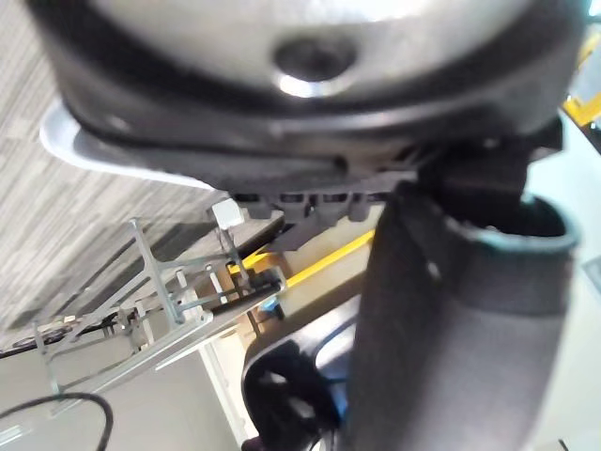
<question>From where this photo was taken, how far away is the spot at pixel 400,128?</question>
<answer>1.8 in</answer>
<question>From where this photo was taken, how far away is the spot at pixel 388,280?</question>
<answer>2.5 in</answer>
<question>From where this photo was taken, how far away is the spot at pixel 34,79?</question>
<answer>29.7 in</answer>
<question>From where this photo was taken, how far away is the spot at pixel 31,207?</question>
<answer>43.4 in</answer>
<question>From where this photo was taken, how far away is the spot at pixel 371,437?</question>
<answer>2.9 in</answer>
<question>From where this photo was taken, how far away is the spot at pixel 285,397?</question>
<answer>6.9 in</answer>
